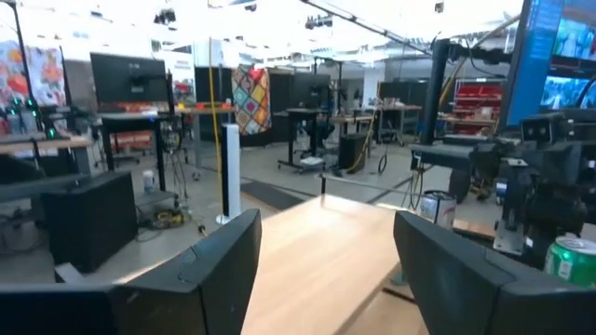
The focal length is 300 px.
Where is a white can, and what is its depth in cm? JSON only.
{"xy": [438, 206], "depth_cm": 44.7}
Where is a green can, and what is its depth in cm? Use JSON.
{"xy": [570, 264], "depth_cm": 41.1}
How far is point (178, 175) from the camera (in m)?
4.045
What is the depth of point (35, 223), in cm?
261.1
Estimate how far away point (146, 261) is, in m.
2.174
